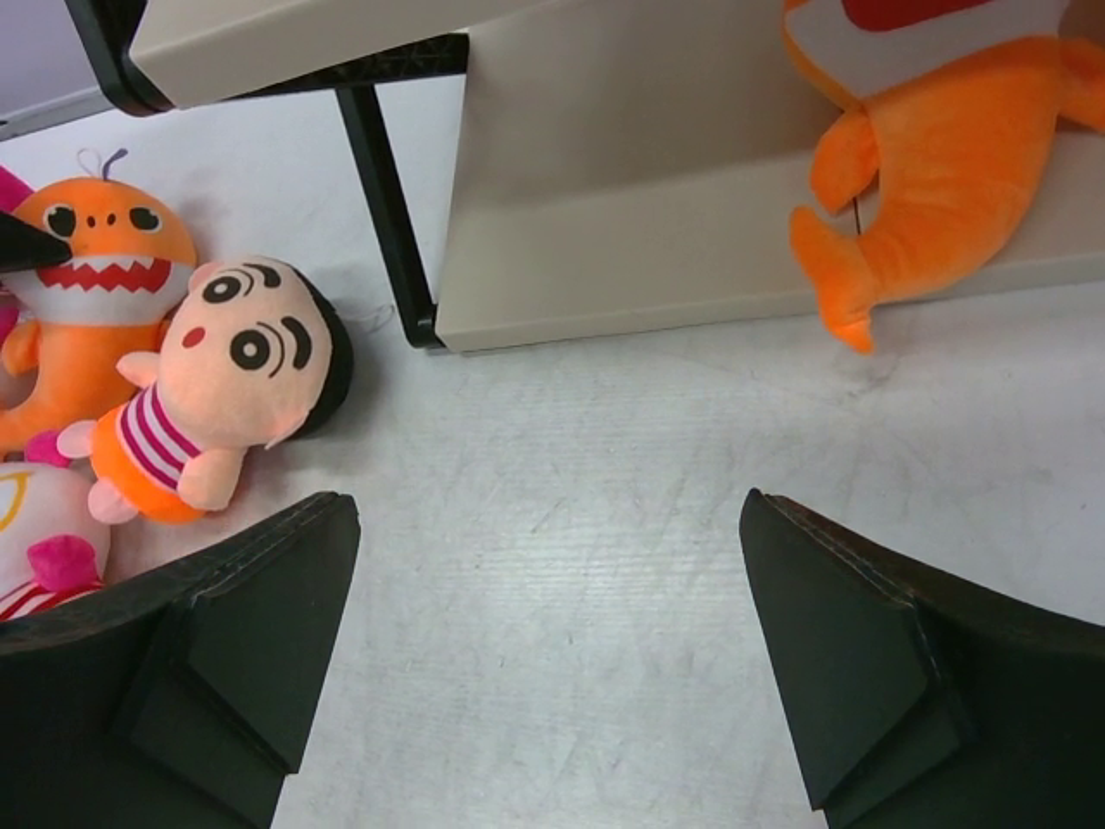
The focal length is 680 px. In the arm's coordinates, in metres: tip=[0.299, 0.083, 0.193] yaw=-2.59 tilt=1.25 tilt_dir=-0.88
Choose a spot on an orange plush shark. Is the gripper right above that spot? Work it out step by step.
Orange plush shark: at (953, 90)
Going straight down, the gripper lands at: (697, 585)
Error right in the picture ≈ 0.130 m
Error up in the picture ≈ 0.182 m
Picture right, in the arm's axes = (cos(yaw), sin(yaw)) = (cos(-2.59), sin(-2.59)) = (-0.852, -0.524)
Picture up, in the arm's axes = (-sin(yaw), cos(yaw)) = (0.524, -0.852)
Move = error right · picture right + error up · picture up = 0.130 · (-0.852, -0.524) + 0.182 · (0.524, -0.852) = (-0.015, -0.223) m
Goal = tip + move = (0.299, 0.083) + (-0.015, -0.223) = (0.284, -0.140) m
Distance to move = √((-0.015)² + (-0.223)²) = 0.224 m
Lined up (within 0.02 m)? 0.224 ≥ 0.02, so no
